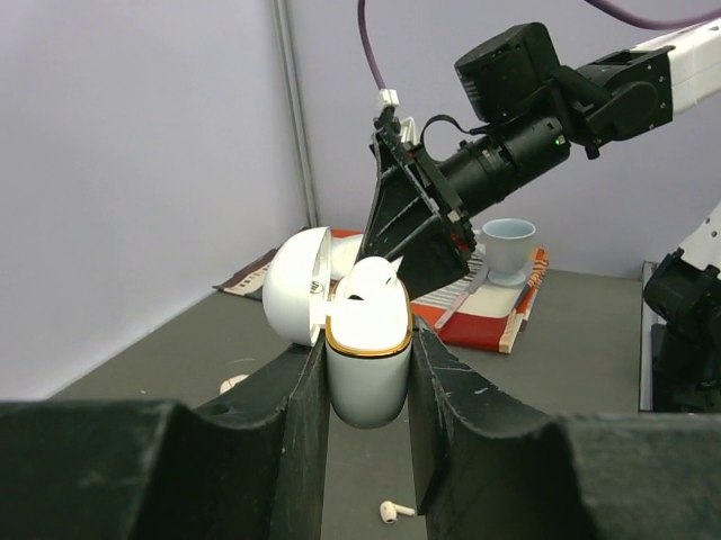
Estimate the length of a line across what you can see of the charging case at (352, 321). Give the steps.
Physical span: about 5.3 cm
Opposite edges: (290, 238), (406, 393)
Span in pixels = sqrt((406 - 290)^2 + (393 - 238)^2) = 194 px
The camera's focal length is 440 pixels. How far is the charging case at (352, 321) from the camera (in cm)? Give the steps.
Distance = focal length * physical span / span in pixels = 440 * 5.3 / 194 = 12.0 cm
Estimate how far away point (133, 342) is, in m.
0.731
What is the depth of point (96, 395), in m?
0.603
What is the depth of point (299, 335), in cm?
11.0
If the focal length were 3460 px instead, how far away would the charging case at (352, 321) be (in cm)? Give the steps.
Distance = focal length * physical span / span in pixels = 3460 * 5.3 / 194 = 94.5 cm
